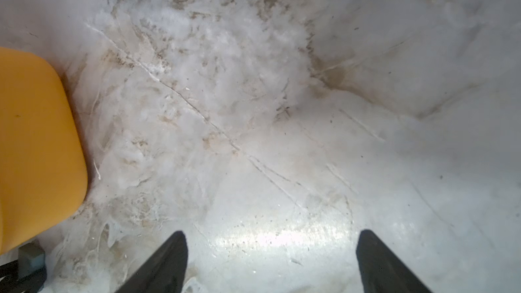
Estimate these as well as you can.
Operator: I need to line up with the box @ (23, 125). How far sideways, in centimetres?
Robot: Left by 18.2 cm.
Operator: vertical offset of the box @ (23, 125) from the tool axis in the gripper's own frame, in centimetres?
Robot: Up by 1.1 cm.
Operator: Estimate how far from the lens the box @ (23, 125) is. In centimetres, please.
Robot: 16.0 cm.
